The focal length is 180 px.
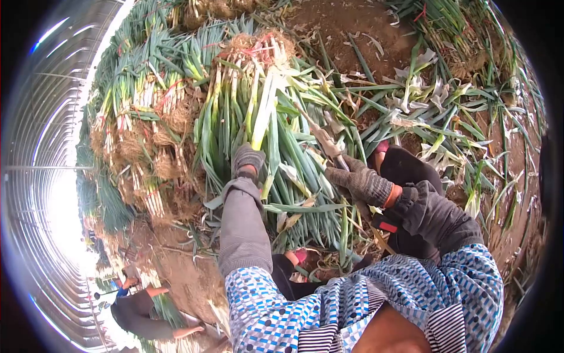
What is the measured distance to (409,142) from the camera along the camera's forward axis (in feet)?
2.116

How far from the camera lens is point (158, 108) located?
735mm

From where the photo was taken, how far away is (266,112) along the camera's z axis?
551 millimetres

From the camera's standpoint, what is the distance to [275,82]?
0.549 meters

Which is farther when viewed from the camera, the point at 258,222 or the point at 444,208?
the point at 258,222

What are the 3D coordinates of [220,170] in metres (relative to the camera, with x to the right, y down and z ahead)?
(-0.246, -0.021, 0.728)

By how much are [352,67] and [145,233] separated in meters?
2.238

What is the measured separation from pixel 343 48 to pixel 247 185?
2.822ft

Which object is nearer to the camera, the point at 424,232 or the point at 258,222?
the point at 424,232

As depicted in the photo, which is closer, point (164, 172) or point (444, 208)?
point (444, 208)

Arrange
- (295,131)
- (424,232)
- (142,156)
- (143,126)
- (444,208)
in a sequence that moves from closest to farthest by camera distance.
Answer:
(444,208)
(424,232)
(295,131)
(143,126)
(142,156)

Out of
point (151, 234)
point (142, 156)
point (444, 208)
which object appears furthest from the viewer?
point (151, 234)

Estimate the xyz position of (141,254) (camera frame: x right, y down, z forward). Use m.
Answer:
(-1.569, 0.899, 1.461)

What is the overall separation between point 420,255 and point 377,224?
0.733ft

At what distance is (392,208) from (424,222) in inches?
2.87

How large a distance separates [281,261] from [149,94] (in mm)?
1104

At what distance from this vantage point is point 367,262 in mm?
453

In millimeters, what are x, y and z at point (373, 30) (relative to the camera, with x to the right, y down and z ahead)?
(513, -789, 643)

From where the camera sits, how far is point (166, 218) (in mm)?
1057

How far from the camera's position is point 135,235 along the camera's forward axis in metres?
1.531

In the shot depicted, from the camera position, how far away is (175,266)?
4.134 ft

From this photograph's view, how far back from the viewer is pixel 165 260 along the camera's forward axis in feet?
4.305

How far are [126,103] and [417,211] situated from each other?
4.279 ft
